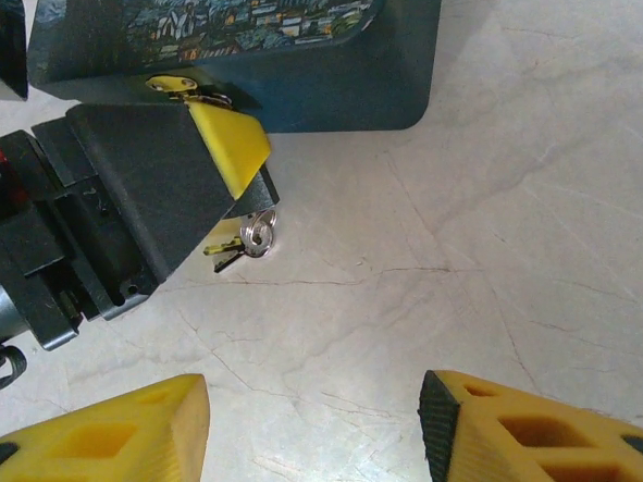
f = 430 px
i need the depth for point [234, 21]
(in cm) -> 13.7 cm.
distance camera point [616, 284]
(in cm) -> 14.8 cm.
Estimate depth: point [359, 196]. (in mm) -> 193 mm.
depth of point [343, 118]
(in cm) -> 17.8 cm.
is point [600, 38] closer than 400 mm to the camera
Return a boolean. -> True
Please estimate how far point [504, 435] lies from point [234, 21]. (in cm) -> 13.6 cm.
